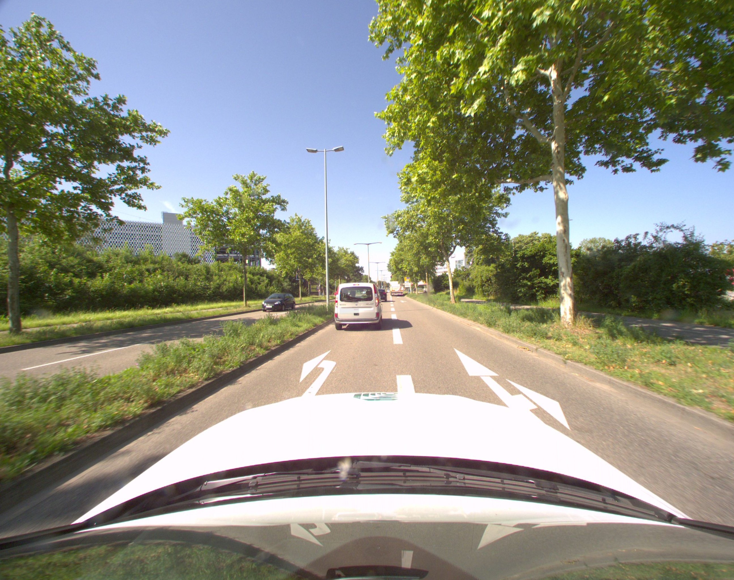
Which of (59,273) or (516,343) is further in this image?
(59,273)

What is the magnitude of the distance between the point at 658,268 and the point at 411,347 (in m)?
12.9

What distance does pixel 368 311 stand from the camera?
9505 millimetres

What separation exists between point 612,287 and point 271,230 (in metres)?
24.3

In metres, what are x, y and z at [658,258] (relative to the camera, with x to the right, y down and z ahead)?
(12.53, -1.29, 12.02)

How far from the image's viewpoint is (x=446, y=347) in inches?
275

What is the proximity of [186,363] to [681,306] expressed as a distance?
17.8 meters

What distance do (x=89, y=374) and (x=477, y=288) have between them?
34.9 metres

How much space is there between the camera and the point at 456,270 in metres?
79.9

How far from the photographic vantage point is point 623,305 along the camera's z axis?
574 inches

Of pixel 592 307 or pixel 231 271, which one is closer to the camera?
pixel 592 307

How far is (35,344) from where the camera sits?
8.38 meters

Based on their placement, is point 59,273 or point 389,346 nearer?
point 389,346

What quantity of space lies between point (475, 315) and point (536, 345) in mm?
5563

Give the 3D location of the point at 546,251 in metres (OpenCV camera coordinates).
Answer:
(13.83, -2.92, 21.80)

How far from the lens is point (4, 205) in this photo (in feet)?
30.0

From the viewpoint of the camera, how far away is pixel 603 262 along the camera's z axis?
15.3 metres

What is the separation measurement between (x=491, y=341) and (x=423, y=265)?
31.5m

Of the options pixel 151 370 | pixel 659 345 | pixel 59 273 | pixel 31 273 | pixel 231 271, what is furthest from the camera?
pixel 231 271

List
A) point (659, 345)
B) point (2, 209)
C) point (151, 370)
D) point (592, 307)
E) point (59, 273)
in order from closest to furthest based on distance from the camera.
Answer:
point (151, 370) < point (659, 345) < point (2, 209) < point (592, 307) < point (59, 273)

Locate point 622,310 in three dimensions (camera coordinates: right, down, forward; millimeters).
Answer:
(12706, 1094, 13955)

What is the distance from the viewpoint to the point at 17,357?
696 centimetres

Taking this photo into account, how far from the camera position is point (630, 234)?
15019 millimetres
